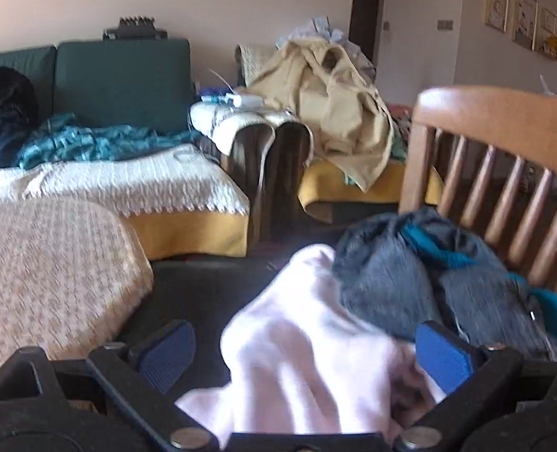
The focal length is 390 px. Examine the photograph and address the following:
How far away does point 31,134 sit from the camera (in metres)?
1.233

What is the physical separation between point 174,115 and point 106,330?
1.379 m

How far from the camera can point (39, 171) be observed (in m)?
1.088

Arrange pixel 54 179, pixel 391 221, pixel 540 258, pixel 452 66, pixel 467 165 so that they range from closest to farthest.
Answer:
1. pixel 540 258
2. pixel 391 221
3. pixel 467 165
4. pixel 54 179
5. pixel 452 66

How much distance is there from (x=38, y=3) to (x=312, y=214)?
62.19 inches

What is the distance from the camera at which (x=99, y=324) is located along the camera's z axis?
390 millimetres

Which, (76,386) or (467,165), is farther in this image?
(467,165)

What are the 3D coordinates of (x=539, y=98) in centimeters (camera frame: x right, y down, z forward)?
(25.9, -13.1, 31.4)

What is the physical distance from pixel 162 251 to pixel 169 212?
13.2cm

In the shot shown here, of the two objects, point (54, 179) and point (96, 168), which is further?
point (96, 168)

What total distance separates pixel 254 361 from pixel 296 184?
108.7cm

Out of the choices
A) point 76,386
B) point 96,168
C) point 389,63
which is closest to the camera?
point 76,386

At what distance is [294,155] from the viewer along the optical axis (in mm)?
1280

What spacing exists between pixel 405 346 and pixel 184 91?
161.9 cm

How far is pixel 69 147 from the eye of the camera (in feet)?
3.943

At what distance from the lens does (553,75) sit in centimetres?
290.4

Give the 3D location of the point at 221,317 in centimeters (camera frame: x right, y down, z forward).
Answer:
(-7.1, 11.2, 46.7)

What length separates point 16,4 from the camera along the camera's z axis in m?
1.282

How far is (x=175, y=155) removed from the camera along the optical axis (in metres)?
1.302

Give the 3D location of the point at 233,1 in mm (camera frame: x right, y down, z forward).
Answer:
(-245, -1117, 1717)

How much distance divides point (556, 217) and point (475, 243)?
88 millimetres

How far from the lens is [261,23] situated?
1.814 meters
